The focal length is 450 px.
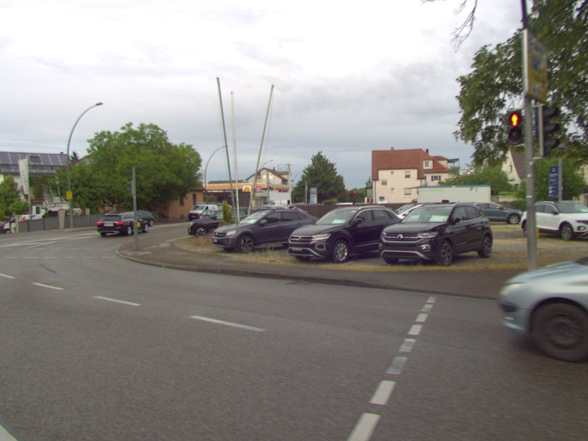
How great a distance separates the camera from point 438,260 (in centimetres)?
1066

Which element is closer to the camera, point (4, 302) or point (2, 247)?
point (4, 302)

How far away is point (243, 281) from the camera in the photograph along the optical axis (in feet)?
34.9

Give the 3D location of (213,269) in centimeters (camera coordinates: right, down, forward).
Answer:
(-218, 131, 1235)

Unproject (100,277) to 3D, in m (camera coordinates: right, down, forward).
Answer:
(-5.16, 1.46, 12.22)

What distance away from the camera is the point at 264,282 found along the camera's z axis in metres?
10.3

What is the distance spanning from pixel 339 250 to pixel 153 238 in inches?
708

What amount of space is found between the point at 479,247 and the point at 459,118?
3.52 metres

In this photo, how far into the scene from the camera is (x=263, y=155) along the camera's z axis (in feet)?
67.4

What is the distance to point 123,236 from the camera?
28197 mm

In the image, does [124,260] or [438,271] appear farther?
[124,260]

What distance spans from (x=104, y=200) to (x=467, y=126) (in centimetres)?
3889

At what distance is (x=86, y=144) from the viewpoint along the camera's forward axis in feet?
155

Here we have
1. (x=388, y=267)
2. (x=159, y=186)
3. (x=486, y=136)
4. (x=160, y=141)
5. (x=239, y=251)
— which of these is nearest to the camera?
(x=388, y=267)

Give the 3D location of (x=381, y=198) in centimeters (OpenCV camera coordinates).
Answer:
(1531, -374, 7739)

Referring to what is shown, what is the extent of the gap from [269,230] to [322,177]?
50552 mm

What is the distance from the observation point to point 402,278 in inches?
366

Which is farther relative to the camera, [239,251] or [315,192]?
[315,192]

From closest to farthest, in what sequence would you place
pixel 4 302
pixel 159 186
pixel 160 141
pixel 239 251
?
pixel 4 302, pixel 239 251, pixel 159 186, pixel 160 141

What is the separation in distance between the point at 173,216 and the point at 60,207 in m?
17.1

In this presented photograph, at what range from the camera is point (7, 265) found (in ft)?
49.8

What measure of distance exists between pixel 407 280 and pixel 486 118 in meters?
5.46

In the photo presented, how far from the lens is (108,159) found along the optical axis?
152ft
